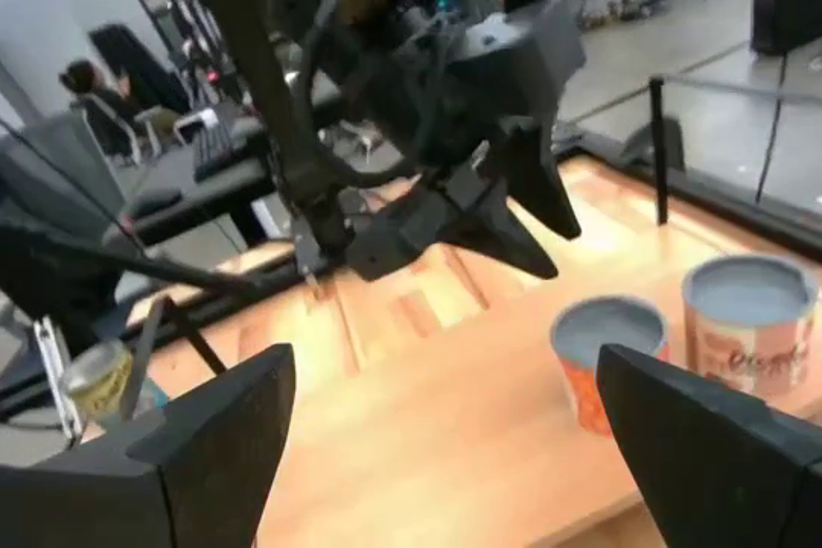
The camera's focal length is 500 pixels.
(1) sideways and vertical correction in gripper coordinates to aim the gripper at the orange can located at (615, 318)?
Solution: 11.3 cm to the right; 7.0 cm down
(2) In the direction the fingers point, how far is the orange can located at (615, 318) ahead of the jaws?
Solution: roughly 17.0 cm
